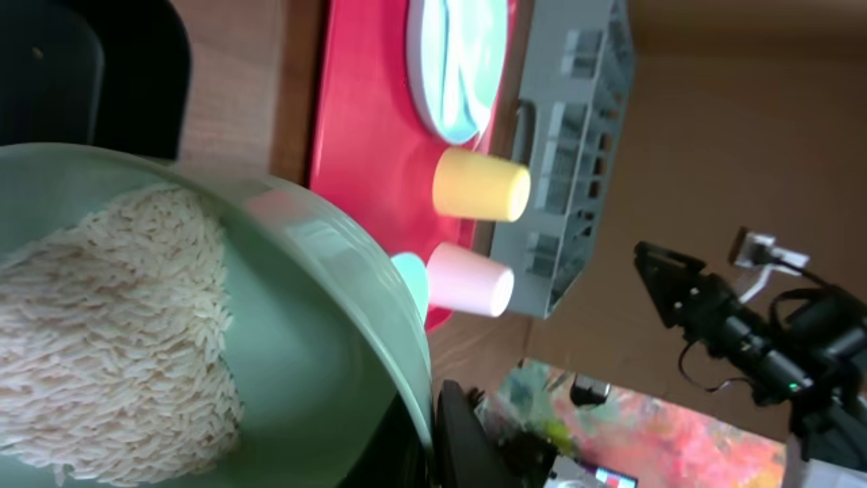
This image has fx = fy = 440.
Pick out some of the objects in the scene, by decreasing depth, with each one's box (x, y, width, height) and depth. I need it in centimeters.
1. gray plastic crate: [492, 0, 142, 317]; 58.9 cm
2. pink cup: [427, 243, 88, 74]; 46.6 cm
3. light blue plate: [406, 0, 102, 145]; 45.5 cm
4. yellow cup: [432, 148, 99, 74]; 43.2 cm
5. red tray: [310, 0, 165, 262]; 34.9 cm
6. black plastic container: [0, 0, 191, 159]; 16.9 cm
7. white rice: [0, 184, 242, 303]; 10.4 cm

